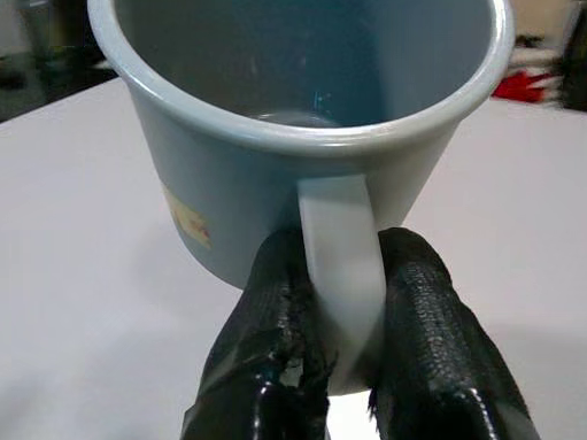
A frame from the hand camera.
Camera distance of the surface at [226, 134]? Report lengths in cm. Estimated at 7 cm.
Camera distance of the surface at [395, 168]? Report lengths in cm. Estimated at 8 cm.
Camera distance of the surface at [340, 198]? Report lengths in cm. Estimated at 8 cm.
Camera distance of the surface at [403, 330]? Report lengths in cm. Estimated at 6 cm.
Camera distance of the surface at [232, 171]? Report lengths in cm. Estimated at 8 cm.
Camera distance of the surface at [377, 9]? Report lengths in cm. Estimated at 13 cm.
